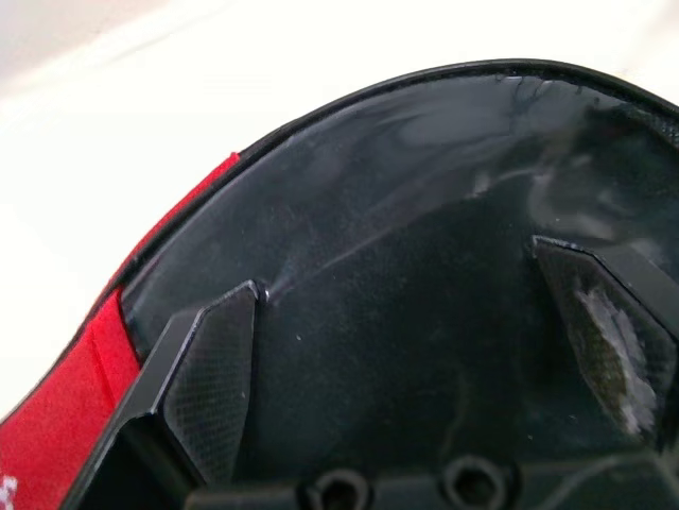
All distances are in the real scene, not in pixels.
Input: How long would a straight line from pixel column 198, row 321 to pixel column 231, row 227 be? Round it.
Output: approx. 0.04 m
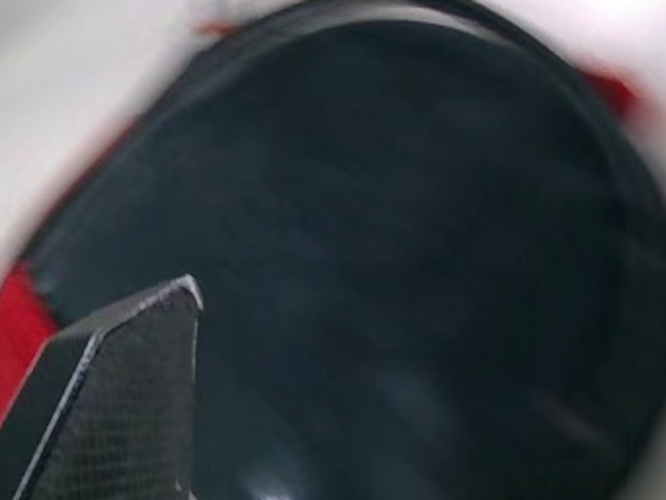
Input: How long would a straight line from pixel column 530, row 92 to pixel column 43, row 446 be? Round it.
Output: approx. 0.18 m
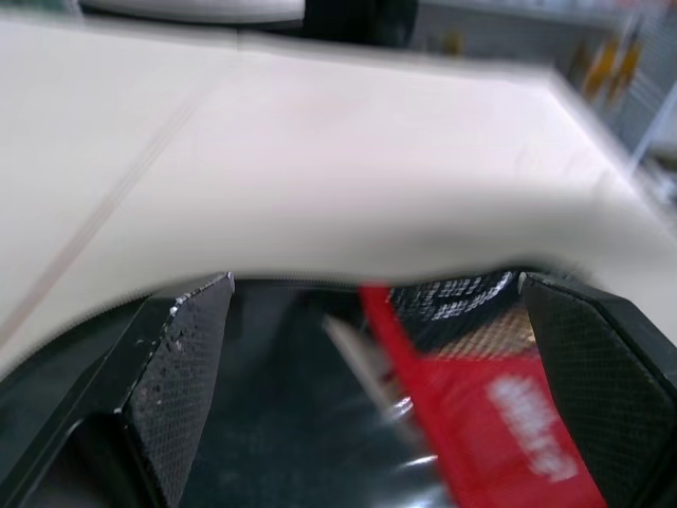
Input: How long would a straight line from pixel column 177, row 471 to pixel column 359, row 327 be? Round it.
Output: approx. 0.13 m
